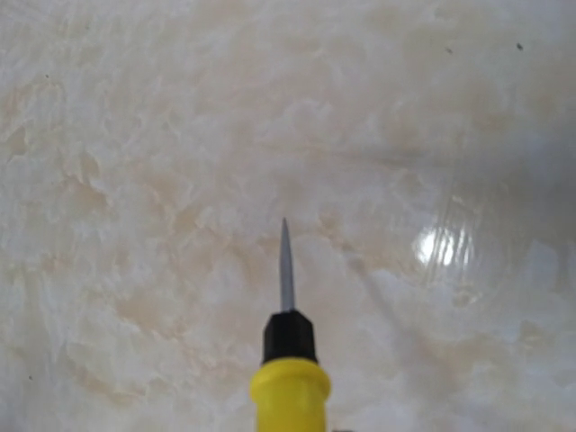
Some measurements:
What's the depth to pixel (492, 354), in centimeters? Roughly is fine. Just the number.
16
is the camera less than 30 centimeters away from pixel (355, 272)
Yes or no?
Yes
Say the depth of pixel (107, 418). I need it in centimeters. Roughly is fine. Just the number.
24
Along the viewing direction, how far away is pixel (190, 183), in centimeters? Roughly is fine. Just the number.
24
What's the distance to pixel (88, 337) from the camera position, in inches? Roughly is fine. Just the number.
10
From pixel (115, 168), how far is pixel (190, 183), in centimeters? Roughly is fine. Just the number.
6
